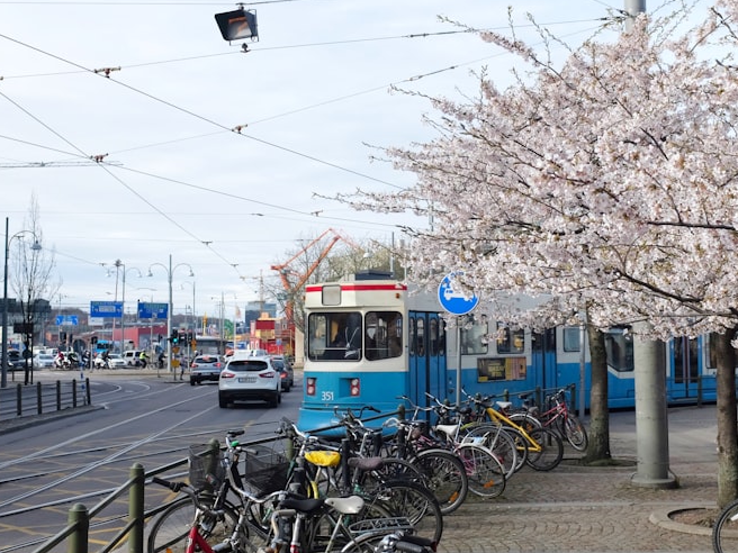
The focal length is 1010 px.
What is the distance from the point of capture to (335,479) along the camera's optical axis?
849 centimetres

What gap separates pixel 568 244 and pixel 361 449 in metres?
2.86

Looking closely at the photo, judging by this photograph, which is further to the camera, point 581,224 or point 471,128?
point 471,128

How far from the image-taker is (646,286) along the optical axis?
25.7 ft

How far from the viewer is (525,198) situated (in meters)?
9.35

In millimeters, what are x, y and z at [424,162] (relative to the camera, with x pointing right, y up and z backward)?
(840, 1720, -15172)

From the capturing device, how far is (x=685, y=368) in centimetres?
2688

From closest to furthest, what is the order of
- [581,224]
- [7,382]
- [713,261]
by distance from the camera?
[713,261]
[581,224]
[7,382]

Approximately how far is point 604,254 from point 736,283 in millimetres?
1088

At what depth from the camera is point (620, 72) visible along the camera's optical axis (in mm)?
10389

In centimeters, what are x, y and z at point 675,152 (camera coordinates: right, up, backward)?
(211, 85, -681)

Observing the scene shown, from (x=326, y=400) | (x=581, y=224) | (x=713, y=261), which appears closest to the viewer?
(x=713, y=261)

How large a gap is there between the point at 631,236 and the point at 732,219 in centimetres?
76

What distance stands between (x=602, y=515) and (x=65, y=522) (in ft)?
18.0

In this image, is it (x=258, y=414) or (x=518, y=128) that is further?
(x=258, y=414)

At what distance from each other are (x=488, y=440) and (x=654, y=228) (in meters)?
5.90

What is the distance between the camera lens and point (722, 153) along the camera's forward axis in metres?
7.49

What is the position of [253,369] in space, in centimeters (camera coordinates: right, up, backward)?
(-360, -291, -3213)

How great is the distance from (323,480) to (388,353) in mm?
8519

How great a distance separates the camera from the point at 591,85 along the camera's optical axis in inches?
383

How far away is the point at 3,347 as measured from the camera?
45838mm

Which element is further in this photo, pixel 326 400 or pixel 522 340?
pixel 522 340

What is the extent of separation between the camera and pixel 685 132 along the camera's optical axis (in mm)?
9170
